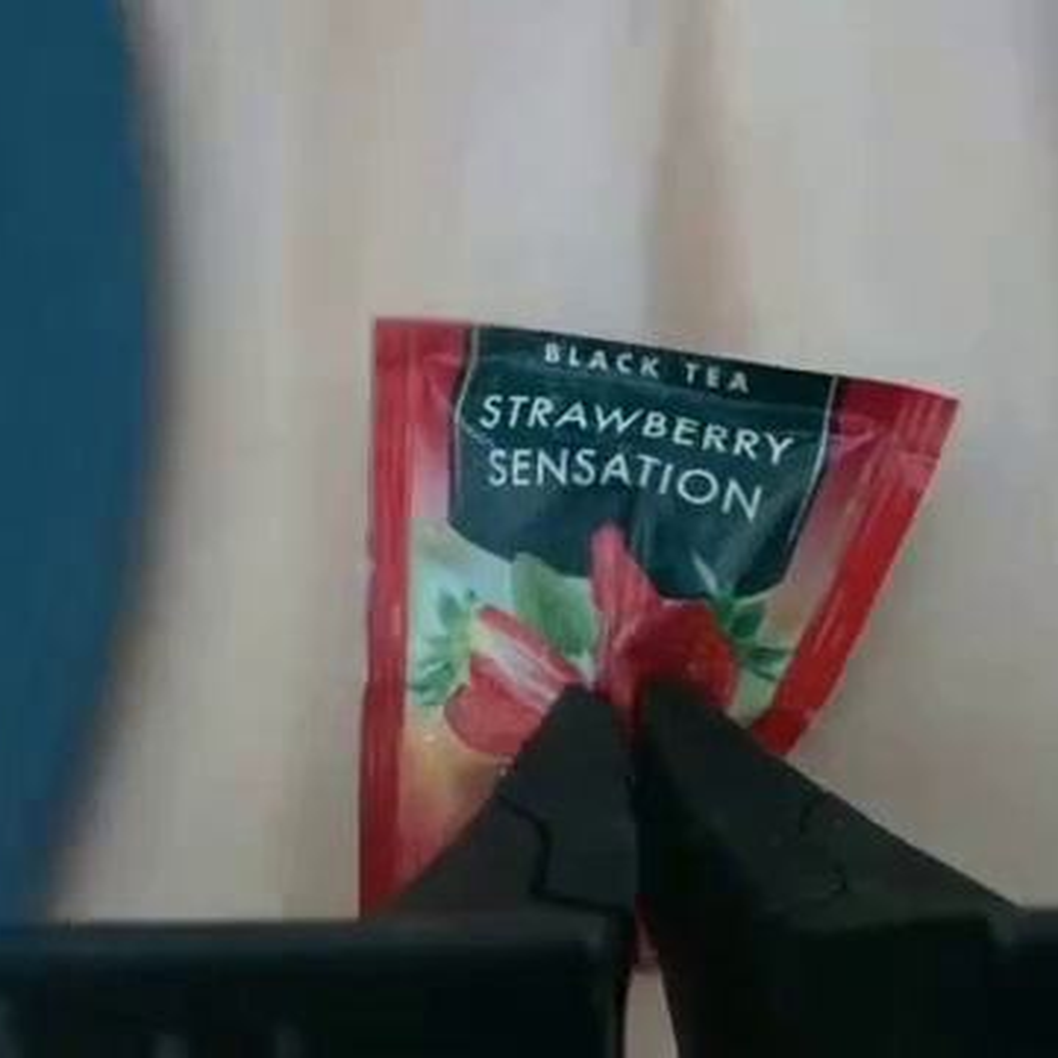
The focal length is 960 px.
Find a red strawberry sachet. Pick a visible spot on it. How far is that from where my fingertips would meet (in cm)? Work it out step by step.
Where the fingertips would meet: at (613, 705), depth ≈ 11.0 cm
Red strawberry sachet: at (645, 501), depth ≈ 10.1 cm
Forward = object depth − fingertip depth = 10.1 − 11.0 = -0.9 cm
Right of the fingertips ≈ 0.3 cm
Down from the fingertips ≈ -2.3 cm
Distance = √(forward² + right² + down²) = √((-0.9)² + 0.3² + (-2.3)²) = 2.5 cm
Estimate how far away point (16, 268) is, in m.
0.132
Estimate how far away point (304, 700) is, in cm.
11.6
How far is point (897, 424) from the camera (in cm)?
9.9
